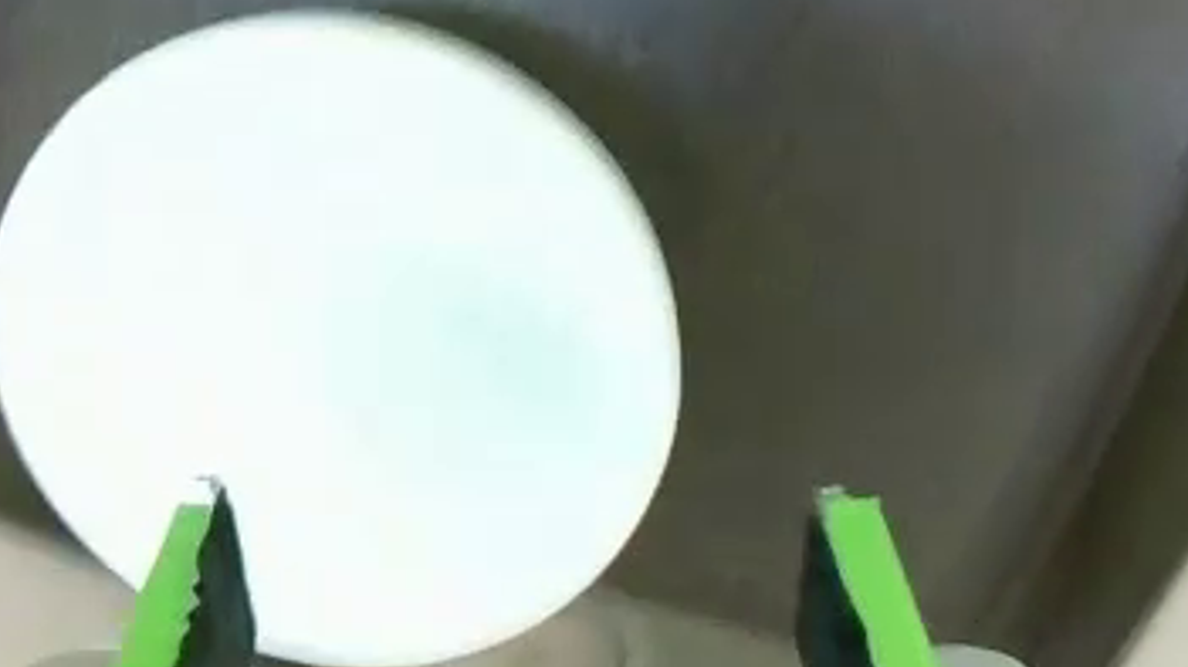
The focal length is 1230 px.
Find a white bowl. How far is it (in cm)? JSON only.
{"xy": [319, 259], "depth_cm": 18.5}
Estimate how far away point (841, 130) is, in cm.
22.5
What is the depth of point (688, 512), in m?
0.254
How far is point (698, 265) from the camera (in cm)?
23.6
